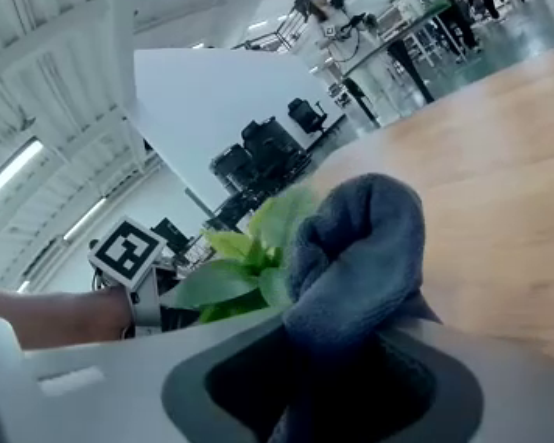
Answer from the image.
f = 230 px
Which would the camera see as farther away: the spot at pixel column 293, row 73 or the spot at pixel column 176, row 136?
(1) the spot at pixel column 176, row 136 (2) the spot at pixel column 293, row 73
(2) the spot at pixel column 293, row 73
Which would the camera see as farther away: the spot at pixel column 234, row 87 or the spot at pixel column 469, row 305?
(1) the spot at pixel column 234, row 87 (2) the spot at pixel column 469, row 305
(1) the spot at pixel column 234, row 87
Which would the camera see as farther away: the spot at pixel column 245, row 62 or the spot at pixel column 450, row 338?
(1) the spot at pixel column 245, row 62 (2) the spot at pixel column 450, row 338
(1) the spot at pixel column 245, row 62
